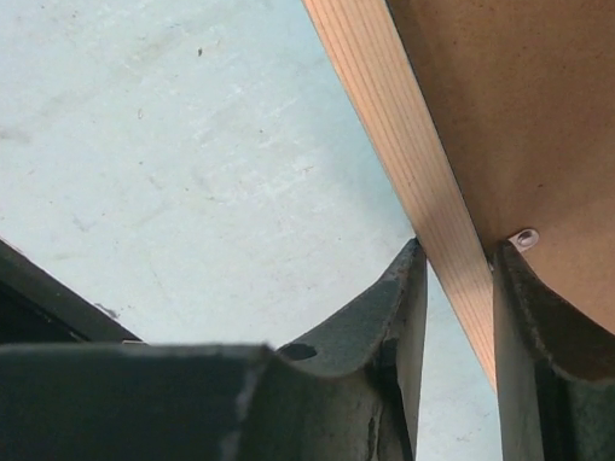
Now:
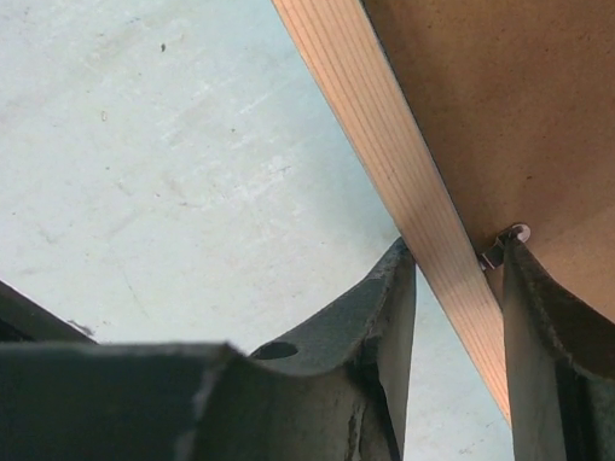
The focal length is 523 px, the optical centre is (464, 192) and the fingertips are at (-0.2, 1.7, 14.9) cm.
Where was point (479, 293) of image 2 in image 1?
[487, 292]
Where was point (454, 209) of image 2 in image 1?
[468, 214]
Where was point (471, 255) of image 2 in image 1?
[481, 256]
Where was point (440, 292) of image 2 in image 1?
[450, 291]
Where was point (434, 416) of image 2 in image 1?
[435, 406]
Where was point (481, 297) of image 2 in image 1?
[488, 296]
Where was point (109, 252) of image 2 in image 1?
[137, 241]
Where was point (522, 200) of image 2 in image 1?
[532, 207]
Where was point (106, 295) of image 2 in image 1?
[132, 281]
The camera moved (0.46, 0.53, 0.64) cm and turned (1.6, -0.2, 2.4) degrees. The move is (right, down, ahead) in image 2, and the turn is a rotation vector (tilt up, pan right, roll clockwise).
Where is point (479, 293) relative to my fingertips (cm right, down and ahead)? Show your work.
In image 1: (487, 292)
Lens distortion: small
Without the rotation = (487, 292) rotated by (-1.6, 0.2, -2.4) degrees = (493, 306)
Parallax in x = 493 - 479 = 14 px
Pixels from centre = 493 - 464 = 29 px
Depth = (focal length * move right - pixels from centre * move ahead) / parallax = (523 * 0.46 - 29 * 0.64) / 14 = (240.58 - 18.56) / 14 = 222.02 / 14 = 15.9 cm
Right of the camera = (x - centre x) * depth / focal length = (479 - 464) * 15.9 / 523 = 0.5 cm
Down from the camera = (y - centre y) * depth / focal length = (293 - 192) * 15.9 / 523 = 3.1 cm
Offset = (right, down, depth) - fingertips = (0.5, 3.1, 15.9) - (-0.2, 1.7, 14.9) = (0.7, 1.4, 1.0) cm
Would closing now pinch that exact spot? maybe
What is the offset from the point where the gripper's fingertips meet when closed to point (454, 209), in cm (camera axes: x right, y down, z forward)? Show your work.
In image 1: (468, 214)
Lens distortion: small
Without the rotation = (468, 214) rotated by (-1.6, 0.2, -2.4) degrees = (471, 228)
Parallax in y = 228 - 209 = 19 px
Pixels from centre = 228 - 192 = 36 px
Depth = (focal length * move down - pixels from centre * move ahead) / parallax = (523 * 0.53 - 36 * 0.64) / 19 = (277.19 - 23.04) / 19 = 254.15 / 19 = 13.4 cm
Right of the camera = (x - centre x) * depth / focal length = (454 - 464) * 13.4 / 523 = -0.3 cm
Down from the camera = (y - centre y) * depth / focal length = (209 - 192) * 13.4 / 523 = 0.4 cm
Offset = (right, down, depth) - fingertips = (-0.3, 0.4, 13.4) - (-0.2, 1.7, 14.9) = (-0.1, -1.3, -1.5) cm
Would closing now pinch that exact spot? no
